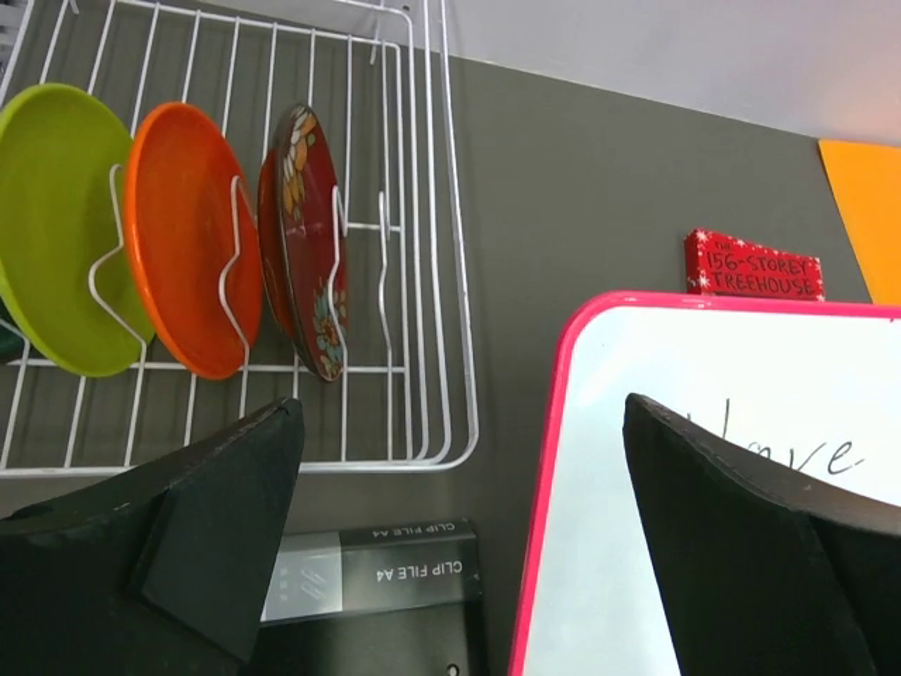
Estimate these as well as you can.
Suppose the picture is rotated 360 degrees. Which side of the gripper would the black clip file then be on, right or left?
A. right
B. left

B. left

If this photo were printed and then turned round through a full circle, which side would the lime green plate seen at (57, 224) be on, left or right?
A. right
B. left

B. left

